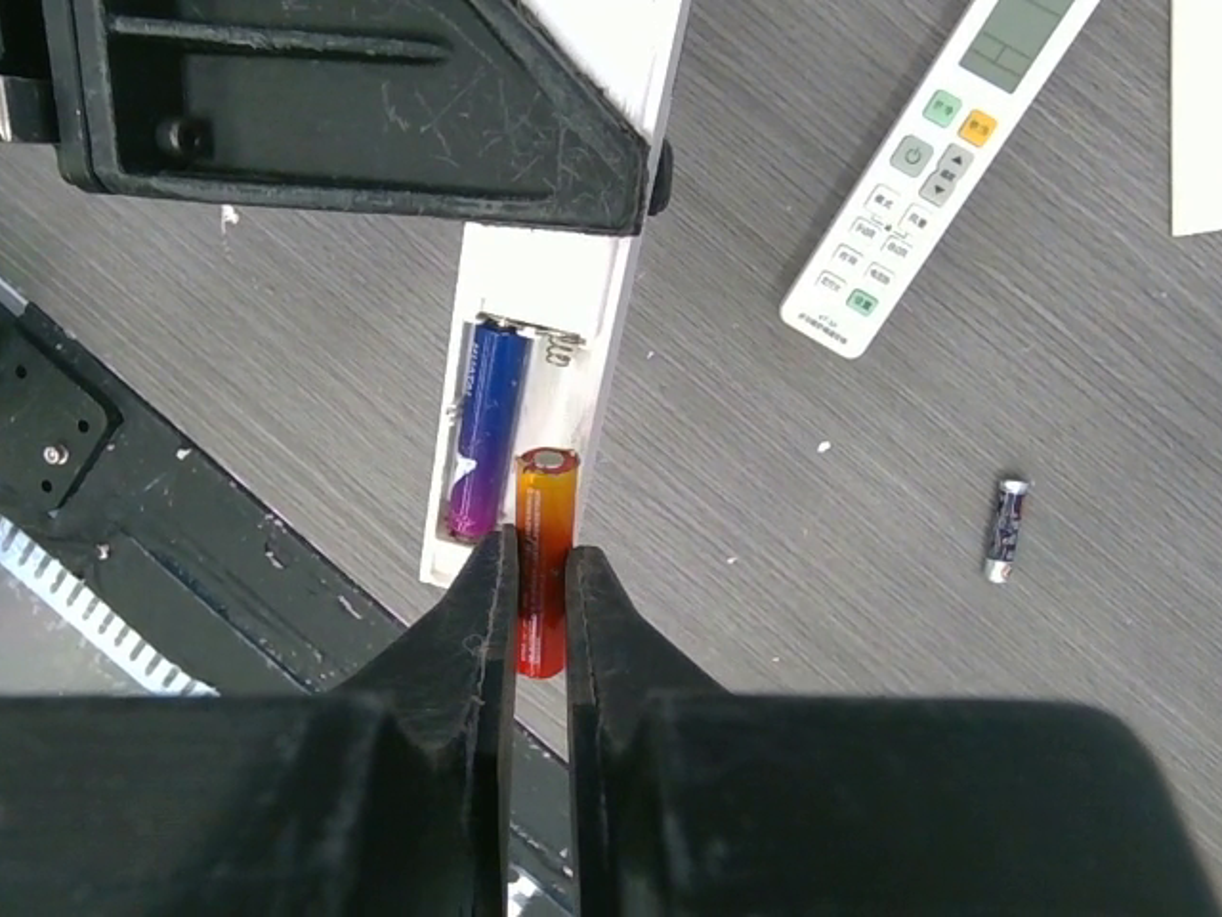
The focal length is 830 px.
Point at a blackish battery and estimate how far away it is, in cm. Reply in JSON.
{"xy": [1003, 528], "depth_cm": 32.6}
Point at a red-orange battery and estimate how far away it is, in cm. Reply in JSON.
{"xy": [547, 501], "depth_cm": 13.4}
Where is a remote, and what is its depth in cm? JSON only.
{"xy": [558, 277], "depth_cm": 14.2}
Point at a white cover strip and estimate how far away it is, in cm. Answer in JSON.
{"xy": [1221, 106], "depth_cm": 28.4}
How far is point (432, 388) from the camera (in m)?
0.36
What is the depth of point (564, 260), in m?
0.14
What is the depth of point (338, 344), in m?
0.37
